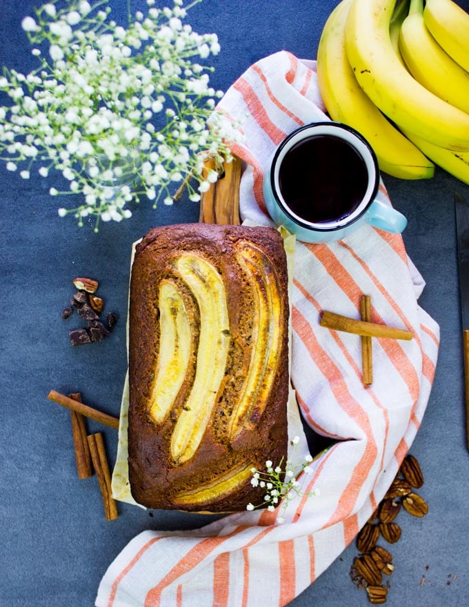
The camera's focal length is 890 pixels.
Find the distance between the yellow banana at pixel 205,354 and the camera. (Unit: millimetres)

Looking through the camera, the yellow banana at pixel 205,354 is about 671 mm away.

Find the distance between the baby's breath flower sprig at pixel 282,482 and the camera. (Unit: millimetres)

Looking through the camera, the baby's breath flower sprig at pixel 282,482 is about 710 mm away.

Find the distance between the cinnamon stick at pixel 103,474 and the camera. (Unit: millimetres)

Looking through the camera, the cinnamon stick at pixel 103,474 is about 776 mm away.

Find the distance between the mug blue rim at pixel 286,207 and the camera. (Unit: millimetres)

Looking through the camera, the mug blue rim at pixel 286,207 is about 682 mm away.

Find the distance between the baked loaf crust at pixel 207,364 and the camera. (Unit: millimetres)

Looking through the camera, the baked loaf crust at pixel 207,364 is about 671 mm away.

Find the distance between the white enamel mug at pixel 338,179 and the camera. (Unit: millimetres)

Looking through the camera, the white enamel mug at pixel 338,179 is about 694 mm away.

